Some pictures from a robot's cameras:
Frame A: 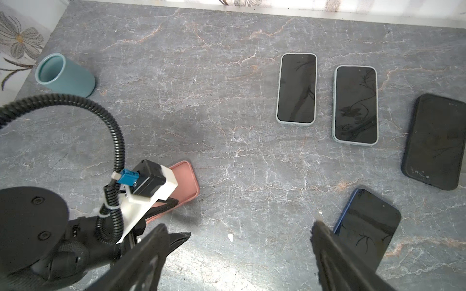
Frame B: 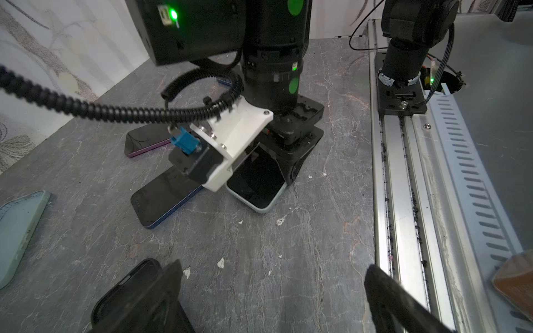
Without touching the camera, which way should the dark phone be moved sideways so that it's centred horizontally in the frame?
right

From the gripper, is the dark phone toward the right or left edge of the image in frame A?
right

